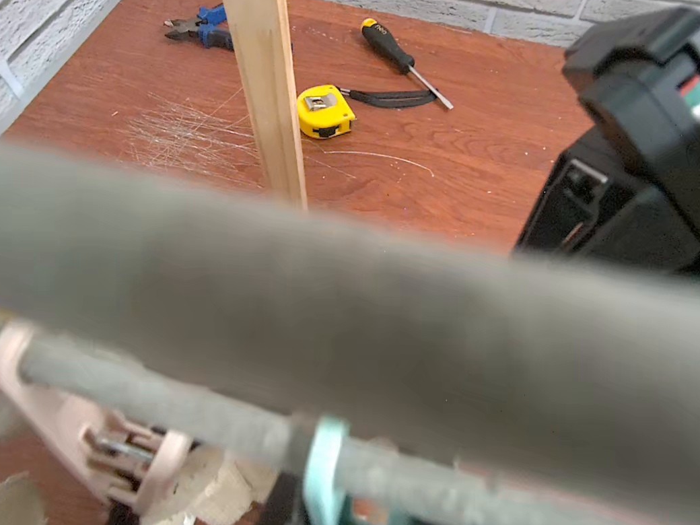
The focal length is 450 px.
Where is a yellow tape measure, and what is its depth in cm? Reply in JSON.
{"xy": [326, 116], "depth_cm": 46.8}
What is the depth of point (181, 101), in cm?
49.5
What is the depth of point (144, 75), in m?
0.515
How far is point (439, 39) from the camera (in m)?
0.591
